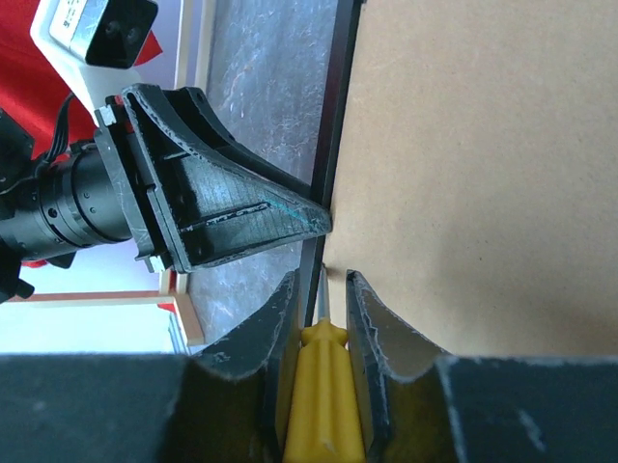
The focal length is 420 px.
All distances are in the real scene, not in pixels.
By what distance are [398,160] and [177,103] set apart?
0.144 m

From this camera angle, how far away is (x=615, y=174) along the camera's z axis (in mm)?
102

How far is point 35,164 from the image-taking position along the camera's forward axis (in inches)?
9.67

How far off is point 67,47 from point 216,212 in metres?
0.109

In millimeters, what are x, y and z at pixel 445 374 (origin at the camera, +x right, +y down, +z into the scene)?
(11, 11, 32)

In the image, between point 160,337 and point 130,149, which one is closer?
point 130,149

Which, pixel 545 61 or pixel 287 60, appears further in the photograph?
pixel 287 60

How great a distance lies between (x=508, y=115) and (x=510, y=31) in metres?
0.028

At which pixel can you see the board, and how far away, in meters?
[550,193], 0.117 meters

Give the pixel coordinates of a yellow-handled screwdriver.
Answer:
[323, 405]

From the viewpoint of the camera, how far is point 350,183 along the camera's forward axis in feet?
0.708

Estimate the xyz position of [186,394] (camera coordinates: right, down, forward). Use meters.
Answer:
(-0.010, 0.013, 0.033)

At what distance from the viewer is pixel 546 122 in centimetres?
11.9

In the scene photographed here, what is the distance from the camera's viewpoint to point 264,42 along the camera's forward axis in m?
0.396

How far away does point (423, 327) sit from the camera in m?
0.163

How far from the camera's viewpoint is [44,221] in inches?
9.76

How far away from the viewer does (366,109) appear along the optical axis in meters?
0.204

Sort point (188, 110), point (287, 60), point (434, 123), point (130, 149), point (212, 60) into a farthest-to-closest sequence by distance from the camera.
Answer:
point (212, 60) > point (287, 60) > point (188, 110) > point (130, 149) > point (434, 123)
